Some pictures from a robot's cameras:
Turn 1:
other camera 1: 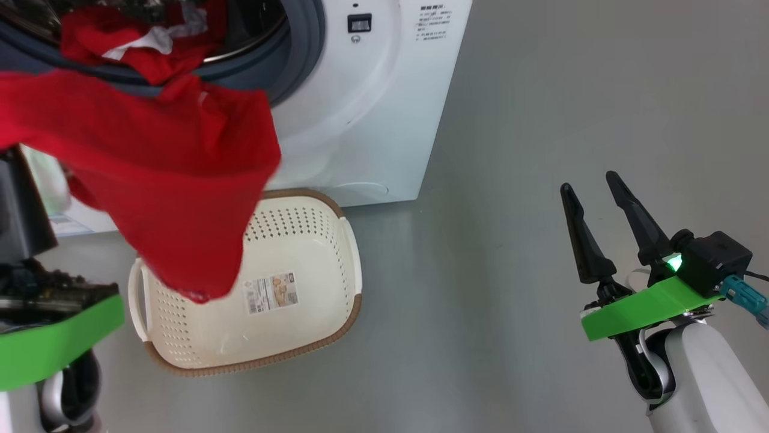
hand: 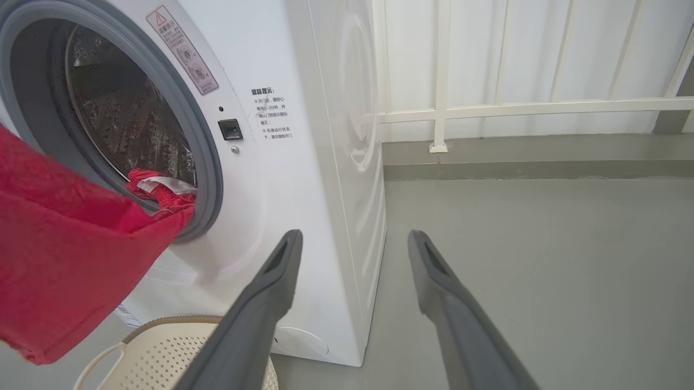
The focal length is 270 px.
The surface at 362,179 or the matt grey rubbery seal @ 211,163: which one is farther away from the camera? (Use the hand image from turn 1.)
the surface at 362,179
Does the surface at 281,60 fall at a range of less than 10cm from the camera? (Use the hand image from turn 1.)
nope
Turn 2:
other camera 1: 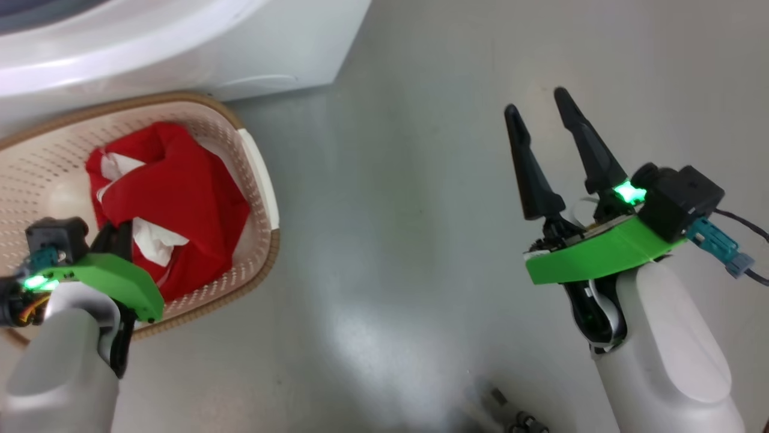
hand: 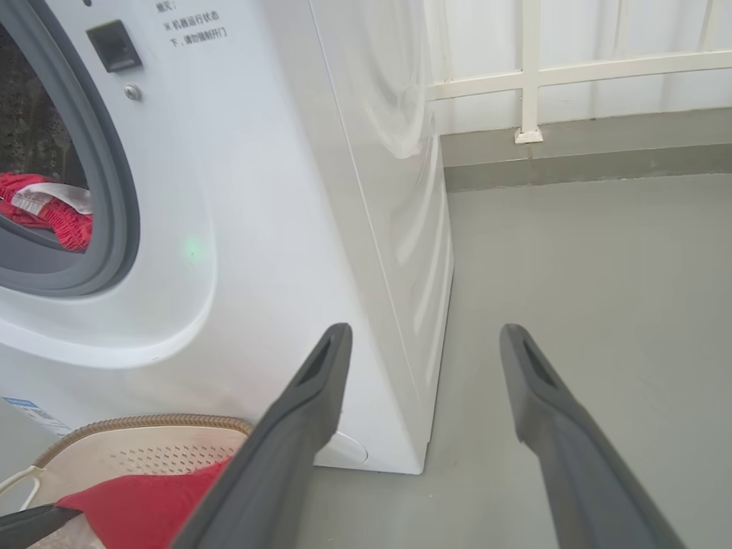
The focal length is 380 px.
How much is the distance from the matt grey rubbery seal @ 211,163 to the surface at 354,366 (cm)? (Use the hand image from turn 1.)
40cm
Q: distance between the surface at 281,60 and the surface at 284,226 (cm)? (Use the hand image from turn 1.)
17cm
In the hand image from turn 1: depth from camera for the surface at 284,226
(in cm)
30cm
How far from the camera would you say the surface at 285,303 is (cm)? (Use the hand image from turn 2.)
26cm
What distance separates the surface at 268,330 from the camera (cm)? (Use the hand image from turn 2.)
28cm
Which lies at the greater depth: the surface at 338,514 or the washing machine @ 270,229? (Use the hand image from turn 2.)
the surface at 338,514
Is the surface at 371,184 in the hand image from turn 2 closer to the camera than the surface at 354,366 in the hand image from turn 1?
yep
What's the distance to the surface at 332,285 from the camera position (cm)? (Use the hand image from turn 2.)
24cm
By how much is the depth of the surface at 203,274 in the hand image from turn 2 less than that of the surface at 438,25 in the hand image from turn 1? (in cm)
49cm
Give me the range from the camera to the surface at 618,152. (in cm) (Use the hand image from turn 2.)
73cm
